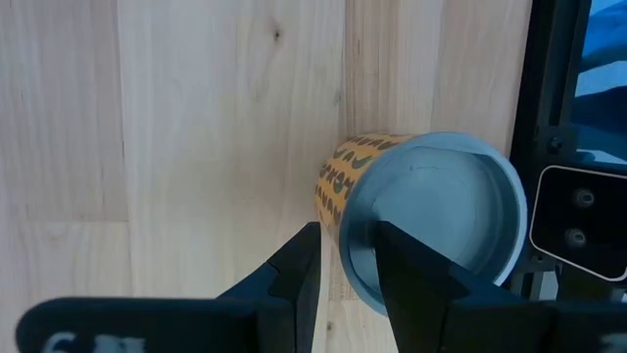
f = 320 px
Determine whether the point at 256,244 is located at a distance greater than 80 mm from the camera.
Yes.
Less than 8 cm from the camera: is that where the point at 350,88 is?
No.
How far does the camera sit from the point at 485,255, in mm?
113
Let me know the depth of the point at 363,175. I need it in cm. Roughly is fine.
10
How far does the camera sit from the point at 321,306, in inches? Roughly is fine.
7
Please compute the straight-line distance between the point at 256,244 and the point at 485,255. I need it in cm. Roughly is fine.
10
